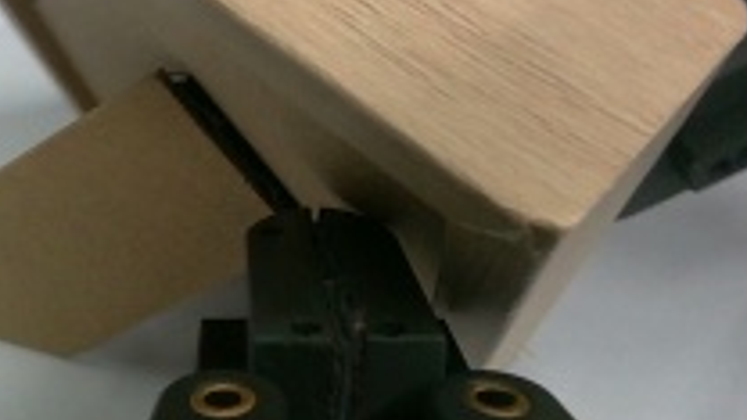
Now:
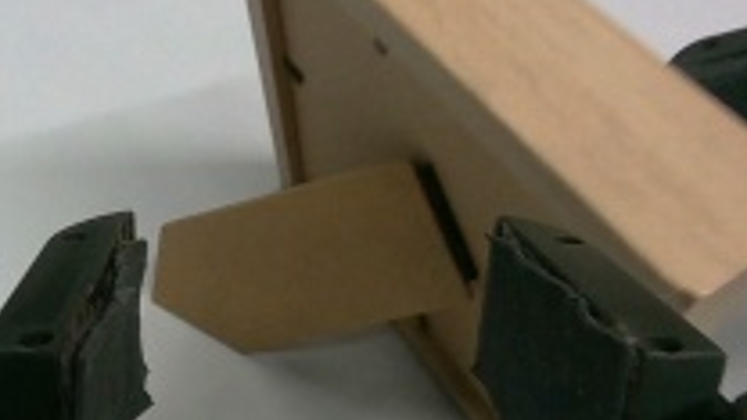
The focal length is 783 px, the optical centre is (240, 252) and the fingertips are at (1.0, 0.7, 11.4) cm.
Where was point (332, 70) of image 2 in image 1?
out of view
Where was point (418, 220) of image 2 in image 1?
[198, 155]
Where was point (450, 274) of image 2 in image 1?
[261, 214]
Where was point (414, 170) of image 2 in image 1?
[170, 90]
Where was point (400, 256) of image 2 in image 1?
[193, 205]
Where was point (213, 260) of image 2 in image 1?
out of view
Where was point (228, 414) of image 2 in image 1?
out of view
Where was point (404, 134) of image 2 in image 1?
[151, 41]
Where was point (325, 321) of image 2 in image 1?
[131, 306]
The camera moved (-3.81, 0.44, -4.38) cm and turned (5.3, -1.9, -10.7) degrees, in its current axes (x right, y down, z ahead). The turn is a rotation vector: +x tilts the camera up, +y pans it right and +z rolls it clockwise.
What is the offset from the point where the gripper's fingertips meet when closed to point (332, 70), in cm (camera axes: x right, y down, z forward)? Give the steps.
Match in image 1: out of view, so can't triangulate
Depth by eye ≈ 17.8 cm
Right of the camera = (x - centre x) * depth / focal length = (332 - 240) * 17.8 / 783 = 2.1 cm
Down from the camera = (y - centre y) * depth / focal length = (70 - 252) * 17.8 / 783 = -4.1 cm
From the fingertips = (right, down, depth) - fingertips = (2.1, -4.1, 17.8) - (1.0, 0.7, 11.4) = (1.1, -4.8, 6.4) cm
If I closed now, would that point be between the fingertips? no
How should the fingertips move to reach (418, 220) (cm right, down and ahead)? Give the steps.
Match in image 1: (198, 155)
Lens distortion: small
Corrected for the turn = (198, 155) rotated by (-5.3, 1.9, 10.7) degrees = (236, 224)
Shift in x = 236 - 418 = -182 px
Pixels from centre = 236 - 240 = -4 px
Depth = (focal length * move right - pixels from centre * move ahead) / shift = (783 * (-3.81) - (-4) * (-4.38)) / (-182) = (-2983.23 - 17.52) / (-182) = -3000.75 / (-182) = 16.5 cm
Right of the camera = (x - centre x) * depth / focal length = (418 - 240) * 16.5 / 783 = 3.8 cm
Down from the camera = (y - centre y) * depth / focal length = (220 - 252) * 16.5 / 783 = -0.7 cm
From the fingertips = (right, down, depth) - fingertips = (3.8, -0.7, 16.5) - (1.0, 0.7, 11.4) = (2.8, -1.4, 5.1) cm
If I closed now, would that point be between the fingertips? no
